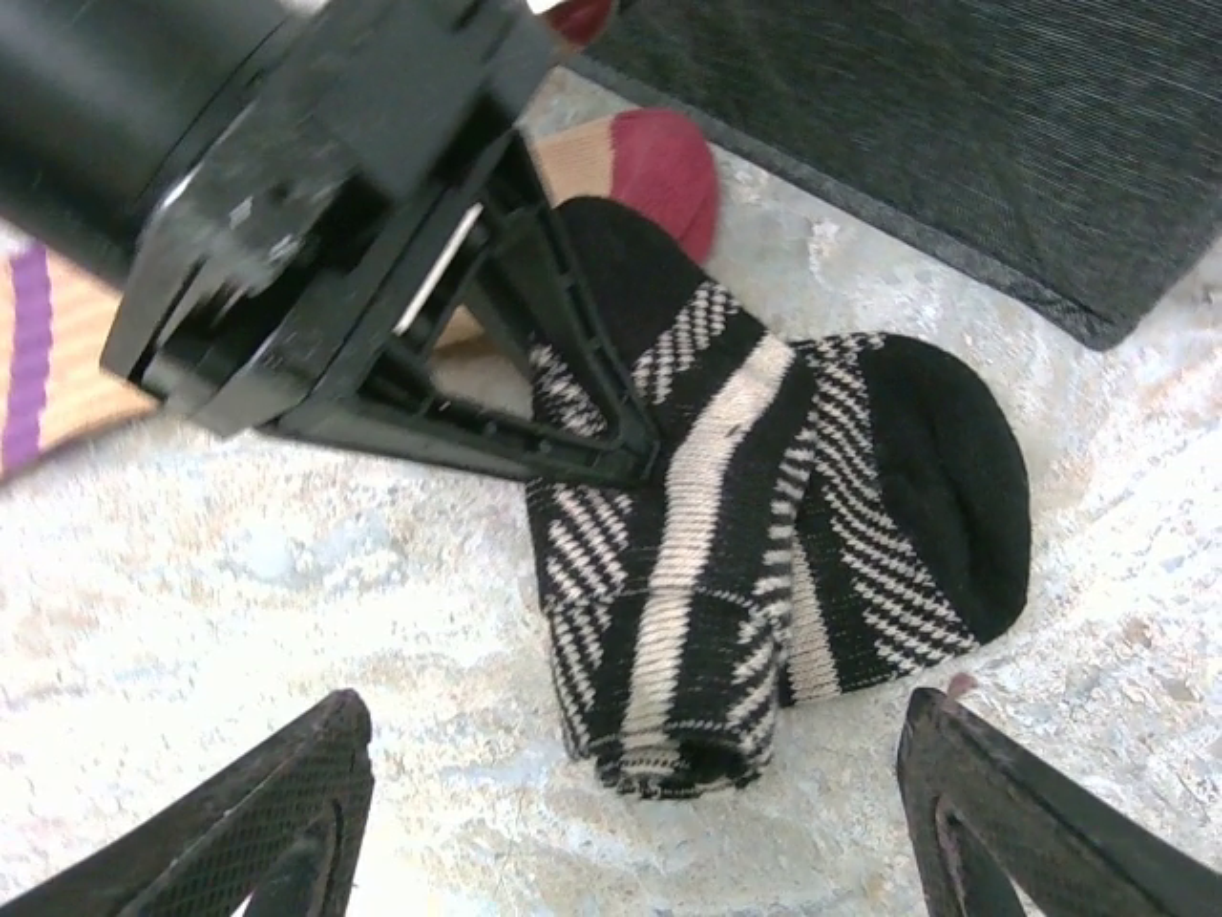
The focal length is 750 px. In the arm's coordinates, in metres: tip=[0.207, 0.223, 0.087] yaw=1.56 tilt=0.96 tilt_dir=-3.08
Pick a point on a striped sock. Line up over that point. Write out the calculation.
Striped sock: pixel (766, 545)
Where the gripper would land: (660, 769)
Offset right in the image: about 0.022 m
Offset up in the image: about 0.041 m
Image right, in the arm's axes = (cos(yaw), sin(yaw)) = (cos(1.56), sin(1.56)) = (0.011, 1.000)
Image up, in the arm's axes = (-sin(yaw), cos(yaw)) = (-1.000, 0.011)
Move = offset right * image right + offset up * image up = 0.022 * (0.011, 1.000) + 0.041 * (-1.000, 0.011) = (-0.041, 0.022) m
New position = tip + move = (0.207, 0.223) + (-0.041, 0.022) = (0.166, 0.245) m
Distance to move = sqrt((-0.041)^2 + 0.022^2) = 0.047 m
Lined up before the move (within 0.02 m)? 0.047 >= 0.02, so no
